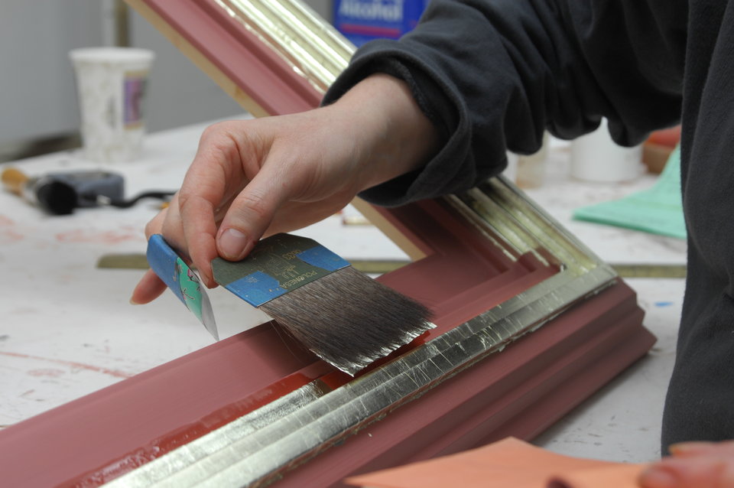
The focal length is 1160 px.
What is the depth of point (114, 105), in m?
1.227
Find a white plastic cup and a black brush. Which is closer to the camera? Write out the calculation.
White plastic cup: pixel (112, 101), depth ≈ 122.0 cm
Black brush: pixel (323, 301), depth ≈ 57.3 cm
Comparison: 57.3 < 122.0
Closer: black brush
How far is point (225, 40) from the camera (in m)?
0.815
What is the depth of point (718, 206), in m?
0.581
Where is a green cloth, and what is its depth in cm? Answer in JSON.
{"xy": [646, 206], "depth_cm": 110.2}
